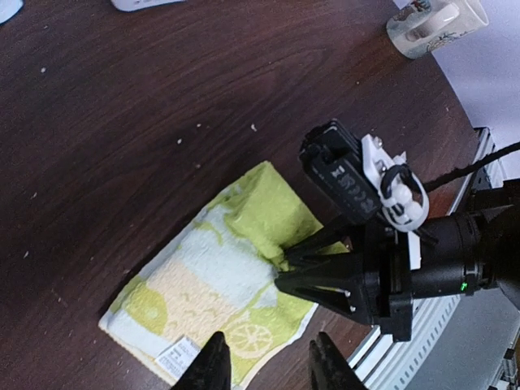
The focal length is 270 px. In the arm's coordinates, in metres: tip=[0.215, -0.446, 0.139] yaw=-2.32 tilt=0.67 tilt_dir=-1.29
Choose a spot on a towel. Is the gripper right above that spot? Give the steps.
Towel: at (206, 284)
Going straight down, the gripper lands at: (214, 292)
Gap right in the picture ~ -0.006 m
Gap up in the picture ~ 0.007 m
Picture right, in the arm's axes = (cos(yaw), sin(yaw)) = (cos(-2.32), sin(-2.32)) = (-0.681, -0.732)
Picture up, in the arm's axes = (-sin(yaw), cos(yaw)) = (0.732, -0.681)
Move = gap right * picture right + gap up * picture up = -0.006 * (-0.681, -0.732) + 0.007 * (0.732, -0.681) = (0.009, 0.000) m
Goal = tip + move = (0.215, -0.446) + (0.009, 0.000) = (0.224, -0.446) m
Length of the move = sqrt(0.009**2 + 0.000**2) = 0.009 m
Lined up (within 0.02 m)? 0.009 < 0.02, so yes
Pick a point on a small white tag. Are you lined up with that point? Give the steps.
Small white tag: at (177, 357)
Going straight down, the gripper lands at: (214, 292)
Gap right in the picture ~ -0.031 m
Gap up in the picture ~ -0.053 m
Picture right, in the arm's axes = (cos(yaw), sin(yaw)) = (cos(-2.32), sin(-2.32)) = (-0.681, -0.732)
Picture up, in the arm's axes = (-sin(yaw), cos(yaw)) = (0.732, -0.681)
Move = gap right * picture right + gap up * picture up = -0.031 * (-0.681, -0.732) + (-0.053) * (0.732, -0.681) = (-0.018, 0.059) m
Goal = tip + move = (0.215, -0.446) + (-0.018, 0.059) = (0.197, -0.387) m
Length of the move = sqrt((-0.018)**2 + 0.059**2) = 0.062 m
Lined up (within 0.02 m)? 0.062 >= 0.02, so no
